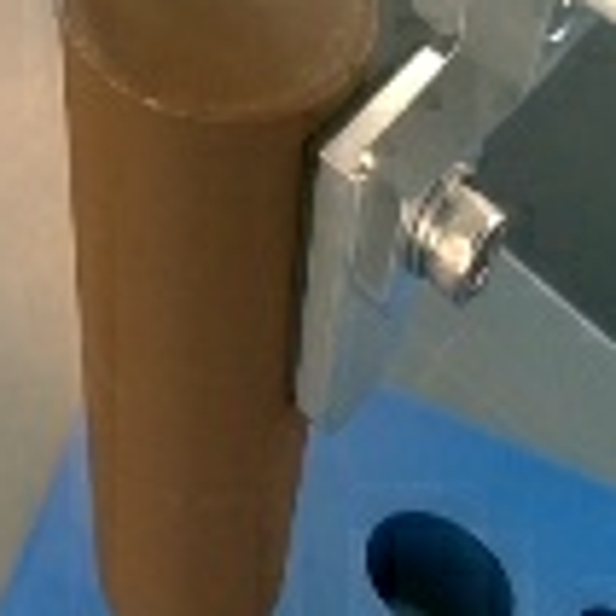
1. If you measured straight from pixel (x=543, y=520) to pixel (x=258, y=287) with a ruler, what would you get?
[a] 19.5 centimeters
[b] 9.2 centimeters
[a] 19.5 centimeters
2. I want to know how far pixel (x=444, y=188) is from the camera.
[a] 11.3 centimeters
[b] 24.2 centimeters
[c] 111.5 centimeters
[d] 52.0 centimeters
[a] 11.3 centimeters
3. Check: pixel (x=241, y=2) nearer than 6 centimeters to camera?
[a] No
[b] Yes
[a] No
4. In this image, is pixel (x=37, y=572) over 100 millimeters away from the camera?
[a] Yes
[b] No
[a] Yes
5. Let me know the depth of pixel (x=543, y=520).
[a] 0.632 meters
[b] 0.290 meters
[b] 0.290 meters
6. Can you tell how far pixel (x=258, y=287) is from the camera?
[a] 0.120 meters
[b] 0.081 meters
[a] 0.120 meters
